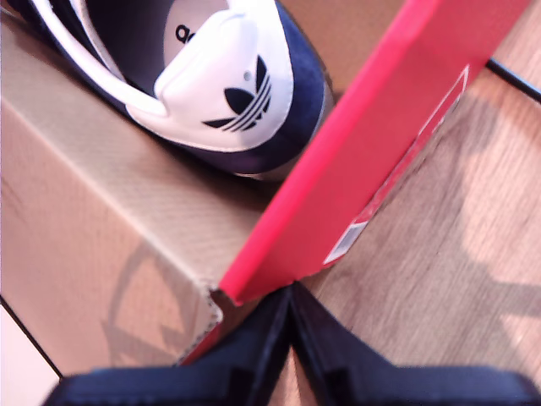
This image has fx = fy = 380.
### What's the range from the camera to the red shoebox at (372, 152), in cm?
10.0cm

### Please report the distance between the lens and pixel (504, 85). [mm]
169mm

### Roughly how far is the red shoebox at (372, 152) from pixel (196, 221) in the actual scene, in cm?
5.4cm

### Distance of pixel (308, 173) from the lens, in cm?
8.2cm

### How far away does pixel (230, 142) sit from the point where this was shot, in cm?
12.8cm

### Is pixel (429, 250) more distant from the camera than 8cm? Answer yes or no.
yes

